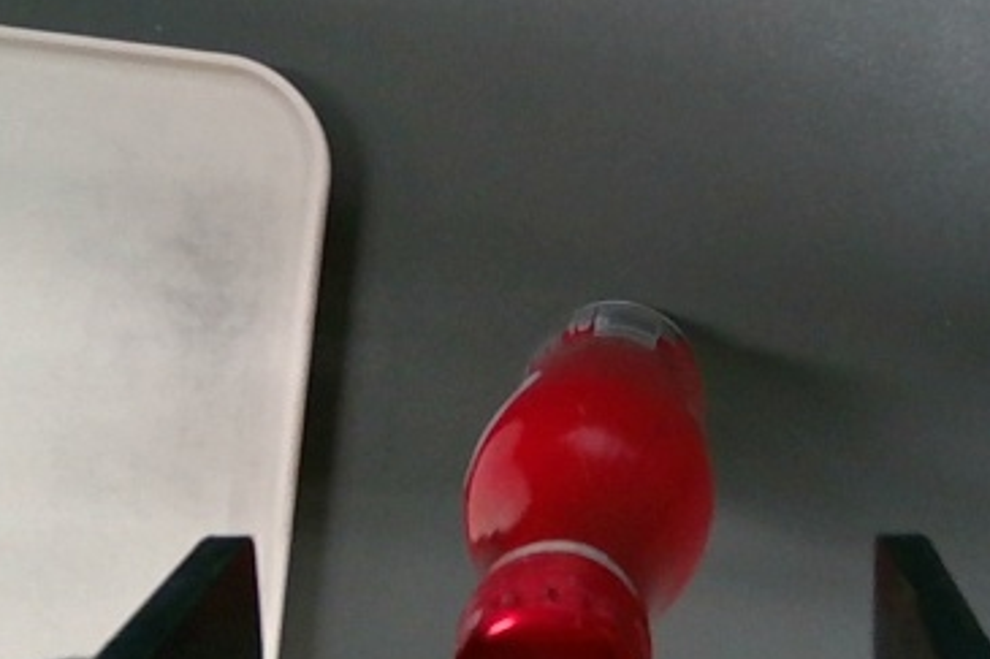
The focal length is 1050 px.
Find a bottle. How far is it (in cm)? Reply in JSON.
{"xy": [587, 486], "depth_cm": 18.4}
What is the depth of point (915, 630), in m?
0.114
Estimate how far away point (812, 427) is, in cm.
32.2
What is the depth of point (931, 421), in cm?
32.1
